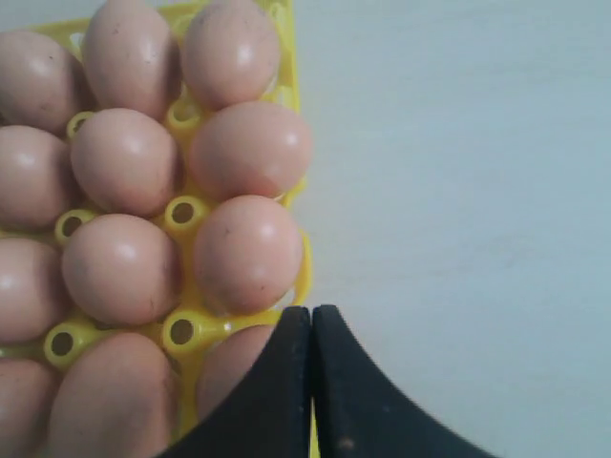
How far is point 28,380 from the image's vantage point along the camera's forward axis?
0.608 ft

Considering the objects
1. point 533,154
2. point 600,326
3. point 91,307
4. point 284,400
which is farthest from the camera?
point 533,154

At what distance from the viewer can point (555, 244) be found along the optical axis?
0.221 m

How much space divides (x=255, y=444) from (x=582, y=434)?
190 mm

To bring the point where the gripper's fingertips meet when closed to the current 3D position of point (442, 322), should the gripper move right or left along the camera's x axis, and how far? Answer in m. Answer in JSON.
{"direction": "right", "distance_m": 0.062}

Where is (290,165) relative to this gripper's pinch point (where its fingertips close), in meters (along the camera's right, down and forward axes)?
(-0.007, -0.051, 0.058)

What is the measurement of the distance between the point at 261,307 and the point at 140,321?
0.163 ft

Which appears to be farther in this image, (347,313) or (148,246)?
(347,313)

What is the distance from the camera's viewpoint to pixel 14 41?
205mm

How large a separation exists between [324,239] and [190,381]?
0.093m

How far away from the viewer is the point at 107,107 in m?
0.211

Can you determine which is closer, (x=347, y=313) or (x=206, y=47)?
(x=206, y=47)

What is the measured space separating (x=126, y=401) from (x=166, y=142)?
0.096 metres

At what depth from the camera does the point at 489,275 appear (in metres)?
0.221

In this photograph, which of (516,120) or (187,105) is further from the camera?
(516,120)

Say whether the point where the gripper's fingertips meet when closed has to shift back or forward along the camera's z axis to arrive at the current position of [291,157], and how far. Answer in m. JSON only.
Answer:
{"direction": "forward", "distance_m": 0.056}

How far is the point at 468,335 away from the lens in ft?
0.701

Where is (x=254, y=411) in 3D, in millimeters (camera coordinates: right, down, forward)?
(-8, 31, 73)

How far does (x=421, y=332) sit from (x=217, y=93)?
14.0 cm

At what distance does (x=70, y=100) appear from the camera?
0.707 feet

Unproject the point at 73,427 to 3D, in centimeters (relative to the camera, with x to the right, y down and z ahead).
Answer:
(-7.7, 7.3, 15.9)

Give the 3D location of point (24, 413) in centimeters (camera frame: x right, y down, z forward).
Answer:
(-10.5, 7.6, 17.9)

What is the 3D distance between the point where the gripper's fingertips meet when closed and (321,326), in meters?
0.020

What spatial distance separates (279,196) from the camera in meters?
0.189

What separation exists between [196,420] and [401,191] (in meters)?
0.140

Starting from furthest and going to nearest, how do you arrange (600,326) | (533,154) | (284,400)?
1. (533,154)
2. (600,326)
3. (284,400)

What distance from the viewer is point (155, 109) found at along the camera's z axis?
8.23 inches
